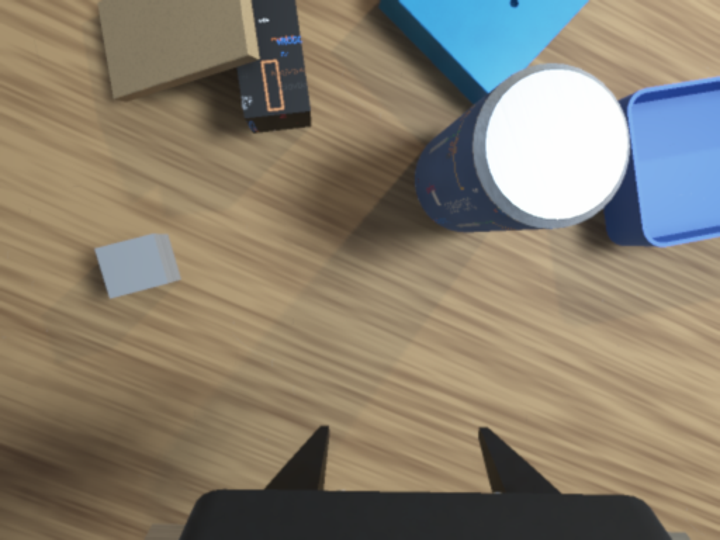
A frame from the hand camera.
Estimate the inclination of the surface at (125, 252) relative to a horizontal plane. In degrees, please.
approximately 0 degrees
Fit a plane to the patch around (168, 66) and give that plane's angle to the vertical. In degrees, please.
approximately 61 degrees
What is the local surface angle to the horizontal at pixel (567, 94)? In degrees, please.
approximately 0 degrees
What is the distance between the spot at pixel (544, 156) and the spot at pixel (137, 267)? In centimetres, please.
approximately 21.5 cm
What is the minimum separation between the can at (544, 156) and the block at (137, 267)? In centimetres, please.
approximately 15.4 cm
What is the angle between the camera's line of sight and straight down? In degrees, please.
approximately 7 degrees
